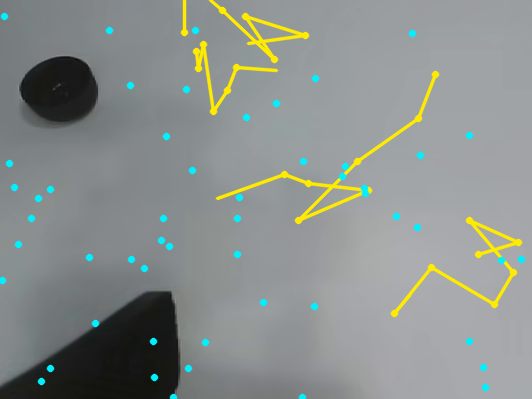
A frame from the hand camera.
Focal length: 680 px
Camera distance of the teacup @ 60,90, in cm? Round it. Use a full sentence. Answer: The estimated depth of the teacup @ 60,90 from the camera is 42 centimeters.
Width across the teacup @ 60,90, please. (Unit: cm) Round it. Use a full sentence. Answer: The teacup @ 60,90 has a width of 4 centimeters.
